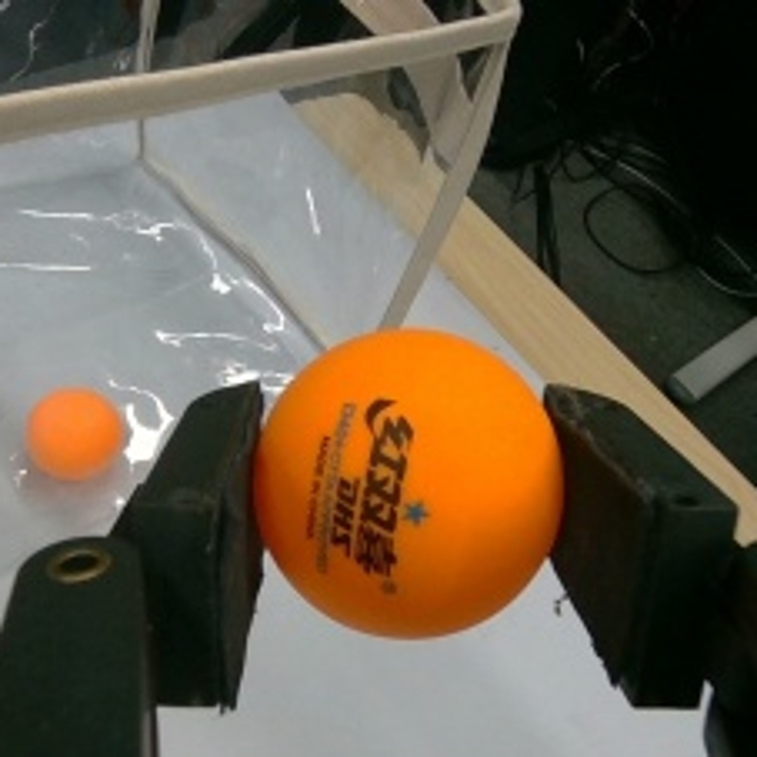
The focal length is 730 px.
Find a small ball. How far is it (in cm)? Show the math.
Pixel: (71, 438)
Edges: (25, 435), (125, 435)
Apparent size = 125 - 25 = 100 px
Real size ≈ 4.0 cm
Depth = focal length · real size / apparent size = 730 · 4.0 / 100 = 29.2 cm
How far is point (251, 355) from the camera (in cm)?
39.1
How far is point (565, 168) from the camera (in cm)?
174.7
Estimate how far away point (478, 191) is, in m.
1.605
